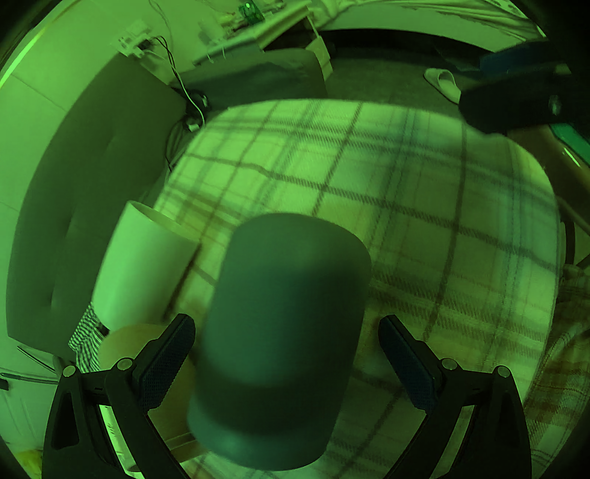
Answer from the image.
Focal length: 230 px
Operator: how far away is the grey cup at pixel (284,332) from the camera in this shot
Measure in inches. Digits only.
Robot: 2.7
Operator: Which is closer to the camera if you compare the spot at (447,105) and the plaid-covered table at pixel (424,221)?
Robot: plaid-covered table at pixel (424,221)
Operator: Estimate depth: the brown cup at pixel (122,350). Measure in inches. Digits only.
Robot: 4.1
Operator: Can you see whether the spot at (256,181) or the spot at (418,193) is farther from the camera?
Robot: spot at (256,181)
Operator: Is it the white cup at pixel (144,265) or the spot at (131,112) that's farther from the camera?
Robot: spot at (131,112)
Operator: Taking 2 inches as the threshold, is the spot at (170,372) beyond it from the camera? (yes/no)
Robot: yes
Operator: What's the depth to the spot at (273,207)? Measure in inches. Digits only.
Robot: 6.5
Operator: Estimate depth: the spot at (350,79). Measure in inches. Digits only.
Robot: 33.6
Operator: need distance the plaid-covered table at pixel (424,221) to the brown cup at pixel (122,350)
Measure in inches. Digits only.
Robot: 8.0
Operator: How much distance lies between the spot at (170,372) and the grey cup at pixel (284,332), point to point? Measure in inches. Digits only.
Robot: 2.2
